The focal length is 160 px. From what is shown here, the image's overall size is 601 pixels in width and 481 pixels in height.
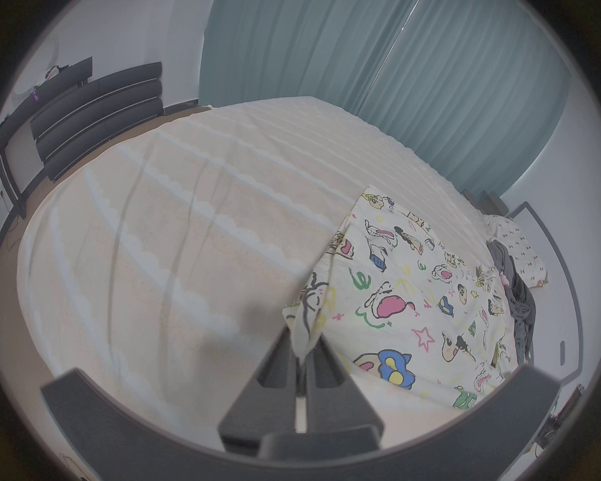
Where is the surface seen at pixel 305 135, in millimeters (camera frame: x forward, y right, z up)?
(364, 14, 262)

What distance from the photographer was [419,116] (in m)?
0.860

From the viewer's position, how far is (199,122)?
273 mm

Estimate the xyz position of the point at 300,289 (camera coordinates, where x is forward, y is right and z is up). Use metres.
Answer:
(0.143, 0.000, -0.044)

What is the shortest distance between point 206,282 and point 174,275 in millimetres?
29

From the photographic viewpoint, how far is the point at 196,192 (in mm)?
167

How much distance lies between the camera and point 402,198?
33.6cm

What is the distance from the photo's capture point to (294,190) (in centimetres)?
22.1

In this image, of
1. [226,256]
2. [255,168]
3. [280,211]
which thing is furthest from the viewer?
[255,168]

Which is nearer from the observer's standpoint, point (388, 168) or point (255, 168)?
point (255, 168)

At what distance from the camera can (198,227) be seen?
0.472 feet

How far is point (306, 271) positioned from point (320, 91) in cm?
148.4

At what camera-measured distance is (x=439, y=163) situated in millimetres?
1039

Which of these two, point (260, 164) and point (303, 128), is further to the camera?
point (303, 128)

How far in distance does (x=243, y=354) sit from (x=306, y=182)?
229 mm

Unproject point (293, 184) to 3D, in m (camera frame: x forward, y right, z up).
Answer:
(0.229, -0.009, 0.082)

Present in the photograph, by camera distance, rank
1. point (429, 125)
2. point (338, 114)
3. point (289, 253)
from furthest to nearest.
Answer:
point (429, 125), point (338, 114), point (289, 253)

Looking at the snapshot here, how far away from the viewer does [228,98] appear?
1.273 m

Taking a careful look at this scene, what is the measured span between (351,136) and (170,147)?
0.541 metres

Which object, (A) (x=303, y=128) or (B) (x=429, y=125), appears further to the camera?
(B) (x=429, y=125)

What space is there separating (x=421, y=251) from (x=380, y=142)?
2.143ft

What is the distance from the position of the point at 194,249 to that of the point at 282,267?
0.083 m

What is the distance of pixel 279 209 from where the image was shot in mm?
191
